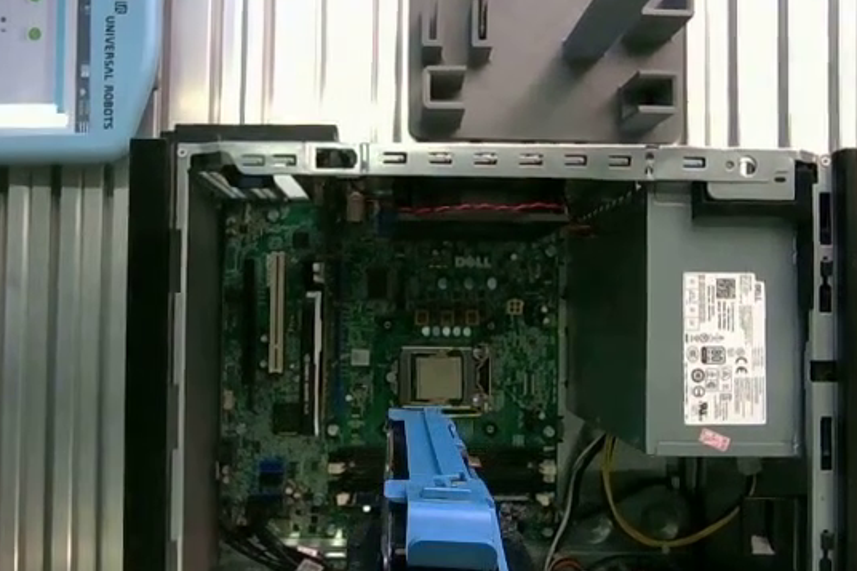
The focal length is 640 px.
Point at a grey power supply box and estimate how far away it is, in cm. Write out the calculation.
Pixel: (691, 317)
Opposite edges: (690, 455), (694, 188)
Apparent span = √((694 − 690)² + (455 − 188)²) = 267 px
Physical span ≈ 13.5 cm
Depth = focal length × physical span ÷ apparent span = 640 × 13.5 ÷ 267 = 32.4 cm
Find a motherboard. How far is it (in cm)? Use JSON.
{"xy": [368, 309], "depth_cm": 45.9}
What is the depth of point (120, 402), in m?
0.47
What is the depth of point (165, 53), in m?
0.48
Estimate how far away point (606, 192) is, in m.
0.37
